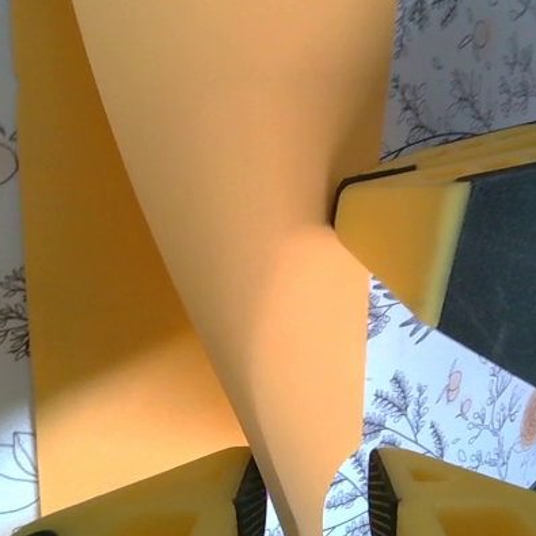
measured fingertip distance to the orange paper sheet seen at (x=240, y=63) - 7.8cm
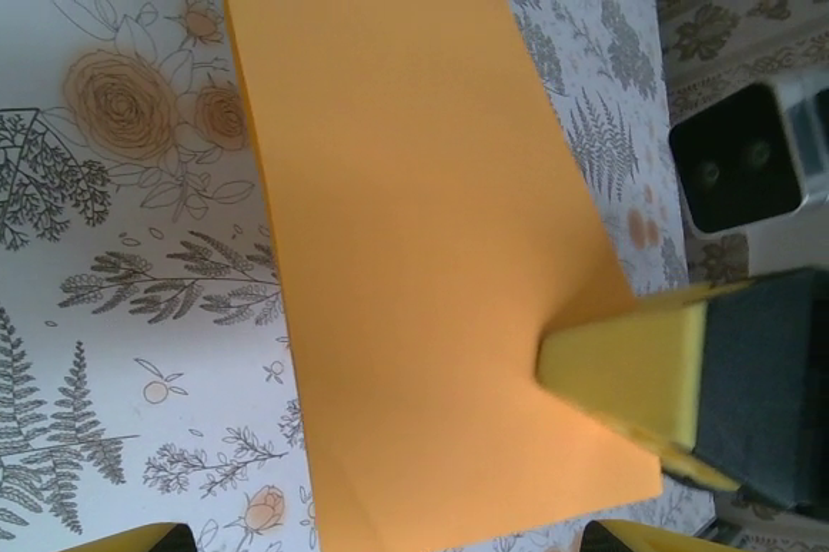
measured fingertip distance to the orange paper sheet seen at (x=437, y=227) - 8.3cm
